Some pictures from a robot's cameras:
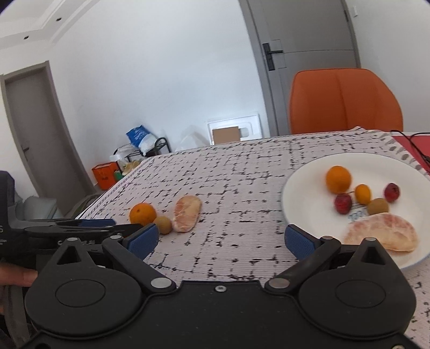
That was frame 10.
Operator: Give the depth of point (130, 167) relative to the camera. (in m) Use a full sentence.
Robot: Relative to the camera, point (130, 167) sits at a depth of 2.027 meters.
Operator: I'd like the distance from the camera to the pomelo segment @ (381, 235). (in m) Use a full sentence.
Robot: In camera coordinates, the pomelo segment @ (381, 235) has a depth of 0.142 meters.
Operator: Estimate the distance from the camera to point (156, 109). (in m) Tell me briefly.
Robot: The camera sees point (156, 109) at a depth of 1.842 meters.
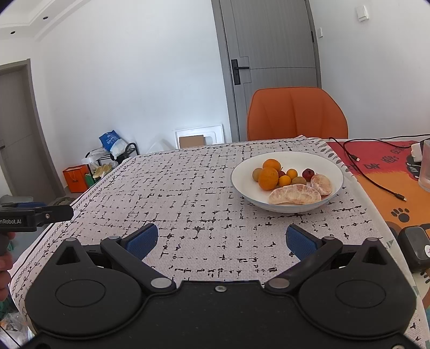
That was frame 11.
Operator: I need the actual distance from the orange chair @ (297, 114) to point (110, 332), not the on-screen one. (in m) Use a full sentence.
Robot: Point (110, 332) lies at a distance from the orange chair @ (297, 114) of about 0.961 meters.
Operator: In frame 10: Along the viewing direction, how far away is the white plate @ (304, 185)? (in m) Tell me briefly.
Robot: The white plate @ (304, 185) is at a depth of 0.241 meters.
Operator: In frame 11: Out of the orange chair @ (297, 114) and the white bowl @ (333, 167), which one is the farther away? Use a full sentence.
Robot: Of the two, the orange chair @ (297, 114) and the white bowl @ (333, 167), the farther is the orange chair.
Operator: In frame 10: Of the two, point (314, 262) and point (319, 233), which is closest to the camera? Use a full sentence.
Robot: Out of point (314, 262) and point (319, 233), closest to the camera is point (314, 262).
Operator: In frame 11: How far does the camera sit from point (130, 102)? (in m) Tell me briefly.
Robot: Point (130, 102) sits 1.805 meters from the camera.
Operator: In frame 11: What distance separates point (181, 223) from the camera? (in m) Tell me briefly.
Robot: Point (181, 223) lies at roughly 0.323 meters from the camera.
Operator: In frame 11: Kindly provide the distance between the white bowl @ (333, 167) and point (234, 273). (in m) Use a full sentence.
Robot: Going straight from the white bowl @ (333, 167) to point (234, 273) covers 0.266 meters.
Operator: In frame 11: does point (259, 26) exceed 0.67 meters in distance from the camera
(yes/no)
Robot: yes
